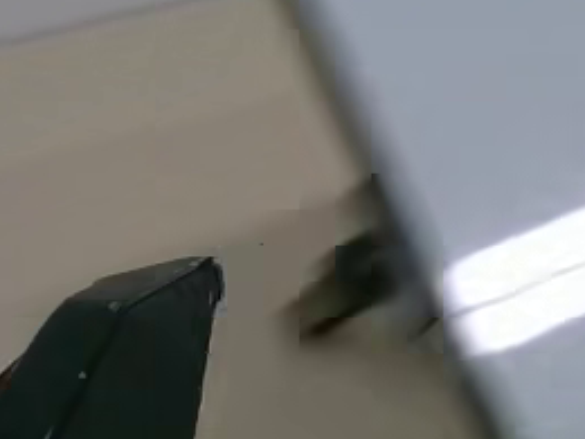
At what distance from the camera does the point at (464, 287) appear? Use a full sentence.
Answer:
The z-distance from the camera to the point at (464, 287) is 0.158 m.
The point at (106, 336) or the point at (453, 70), farther from camera? Use a full sentence.
Answer:
Out of the point at (106, 336) and the point at (453, 70), the one further from the camera is the point at (453, 70).
Pick the nearer of the point at (68, 334) and the point at (469, 296). Use a full sentence.
Answer:
Of the point at (469, 296) and the point at (68, 334), the one nearer the lens is the point at (68, 334).
Work out which of the point at (392, 73) and the point at (19, 368) is closer to the camera. Use a full sentence.
Answer:
Comparing the point at (392, 73) and the point at (19, 368), the smaller distance from the camera belongs to the point at (19, 368).
Using depth, how far is the point at (464, 287) from the point at (106, 336)? Use a full sentence.
Answer:
From the point at (464, 287) to the point at (106, 336) it is 0.094 m.
